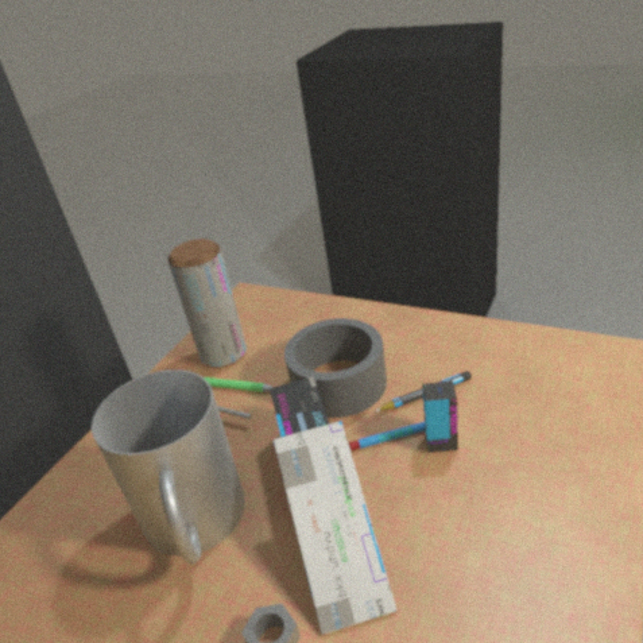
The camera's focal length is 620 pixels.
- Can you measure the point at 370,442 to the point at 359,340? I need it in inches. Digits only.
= 5
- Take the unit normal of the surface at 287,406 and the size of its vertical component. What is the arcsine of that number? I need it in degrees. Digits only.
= 90
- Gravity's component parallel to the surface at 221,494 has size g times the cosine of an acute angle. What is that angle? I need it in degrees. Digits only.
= 1
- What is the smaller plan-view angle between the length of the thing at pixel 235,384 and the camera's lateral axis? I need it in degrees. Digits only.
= 17
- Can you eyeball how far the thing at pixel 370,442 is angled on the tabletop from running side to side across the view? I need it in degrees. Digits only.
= 13
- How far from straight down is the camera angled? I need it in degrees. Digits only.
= 55
